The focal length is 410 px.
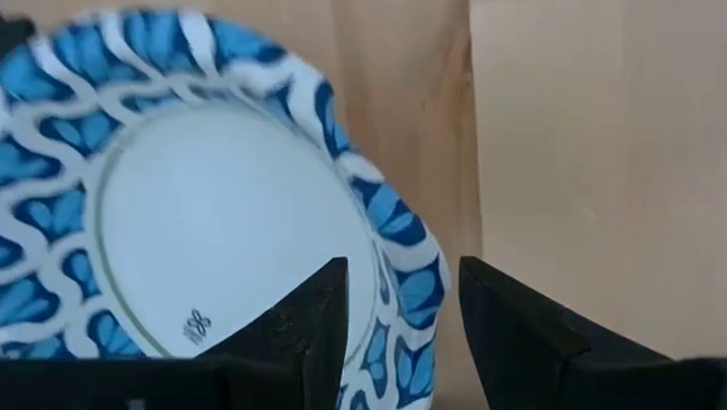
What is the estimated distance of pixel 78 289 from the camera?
0.586 ft

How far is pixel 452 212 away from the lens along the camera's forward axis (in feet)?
0.49

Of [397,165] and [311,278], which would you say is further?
[397,165]

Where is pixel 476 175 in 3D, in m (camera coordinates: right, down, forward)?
(0.041, -0.010, 0.145)

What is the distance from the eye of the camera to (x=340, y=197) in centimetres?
15.2

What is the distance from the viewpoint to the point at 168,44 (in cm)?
11.3

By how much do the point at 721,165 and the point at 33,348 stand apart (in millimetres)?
260

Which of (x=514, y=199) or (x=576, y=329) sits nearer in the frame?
(x=576, y=329)

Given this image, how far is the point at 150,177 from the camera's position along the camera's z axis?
17.1cm

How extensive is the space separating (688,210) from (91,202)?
225 millimetres

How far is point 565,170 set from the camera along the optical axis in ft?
0.45

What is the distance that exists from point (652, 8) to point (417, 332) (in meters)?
0.12

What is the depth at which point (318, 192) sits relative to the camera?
15.5 centimetres

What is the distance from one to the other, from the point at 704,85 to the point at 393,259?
110 mm

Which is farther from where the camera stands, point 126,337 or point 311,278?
point 126,337

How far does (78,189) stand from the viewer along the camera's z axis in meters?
0.17

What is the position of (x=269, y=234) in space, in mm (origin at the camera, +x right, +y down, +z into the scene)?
(-38, 12, 165)

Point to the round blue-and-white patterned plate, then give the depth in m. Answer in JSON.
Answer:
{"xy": [197, 256], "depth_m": 0.178}
